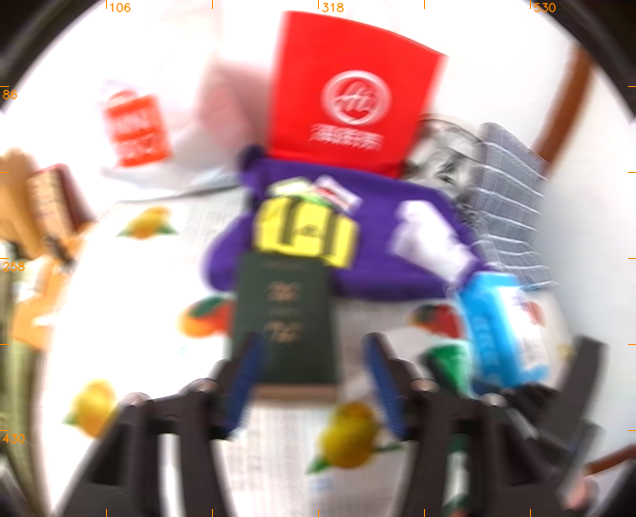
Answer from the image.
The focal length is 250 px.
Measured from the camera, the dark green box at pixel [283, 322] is 6.6 in away.
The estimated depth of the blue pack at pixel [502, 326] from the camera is 8.4 in.
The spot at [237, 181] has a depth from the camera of 13.0 in.
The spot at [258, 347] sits 4.4 in from the camera.
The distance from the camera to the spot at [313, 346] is 6.4 in.
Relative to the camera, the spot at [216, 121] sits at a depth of 9.2 in.
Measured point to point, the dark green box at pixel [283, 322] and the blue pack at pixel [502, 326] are 9.5 in apart.
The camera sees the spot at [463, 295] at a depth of 11.1 in.
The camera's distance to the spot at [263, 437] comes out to 6.7 in.
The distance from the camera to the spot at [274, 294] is 7.1 in.
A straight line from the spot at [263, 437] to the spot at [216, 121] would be 13.3 in long.
